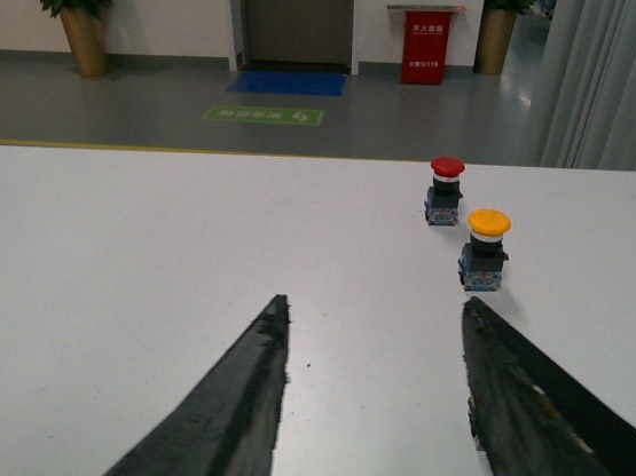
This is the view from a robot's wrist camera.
Input: Which side would I find the yellow button at (486, 251) on relative to my fingers, left or right?
Output: right
Input: Find: distance between gripper tips and the red button at (444, 190). (Unit: inches)
Output: 17.0
Input: How far ahead of your fingertips is the yellow button at (486, 251), counting only the way the gripper faces, in inches?
Output: 10.2
